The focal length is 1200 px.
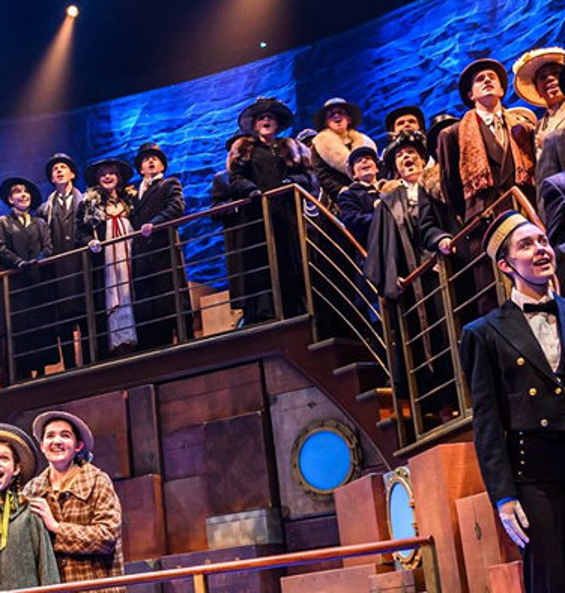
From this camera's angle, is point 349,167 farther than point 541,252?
Yes

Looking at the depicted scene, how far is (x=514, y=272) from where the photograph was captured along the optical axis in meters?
3.61

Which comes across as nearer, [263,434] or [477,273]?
[477,273]

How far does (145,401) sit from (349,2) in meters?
5.43

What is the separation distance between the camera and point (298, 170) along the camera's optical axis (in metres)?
8.20

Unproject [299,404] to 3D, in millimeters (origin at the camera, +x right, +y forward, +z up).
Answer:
(112, 7723, -695)

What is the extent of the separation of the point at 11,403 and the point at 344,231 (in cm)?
308

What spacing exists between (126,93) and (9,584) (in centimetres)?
912

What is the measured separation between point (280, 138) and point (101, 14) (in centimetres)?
517

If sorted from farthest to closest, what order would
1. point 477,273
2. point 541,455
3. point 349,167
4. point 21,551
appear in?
point 349,167 → point 477,273 → point 21,551 → point 541,455

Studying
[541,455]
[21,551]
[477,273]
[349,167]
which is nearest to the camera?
[541,455]

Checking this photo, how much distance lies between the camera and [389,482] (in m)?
6.05

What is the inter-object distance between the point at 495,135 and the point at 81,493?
8.39 ft

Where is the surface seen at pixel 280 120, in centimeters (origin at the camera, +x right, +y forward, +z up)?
(-1, 842, 123)

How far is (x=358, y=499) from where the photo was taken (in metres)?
6.38

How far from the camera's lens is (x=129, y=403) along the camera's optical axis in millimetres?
8380

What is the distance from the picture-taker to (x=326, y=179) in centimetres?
800

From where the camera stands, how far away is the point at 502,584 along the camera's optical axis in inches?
164

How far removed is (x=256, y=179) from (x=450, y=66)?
3.62 meters

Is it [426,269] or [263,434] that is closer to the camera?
[426,269]

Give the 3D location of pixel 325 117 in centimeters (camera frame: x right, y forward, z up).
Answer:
(29, 812, 121)

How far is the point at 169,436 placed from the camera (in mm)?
8194

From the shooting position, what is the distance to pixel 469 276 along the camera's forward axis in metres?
6.10
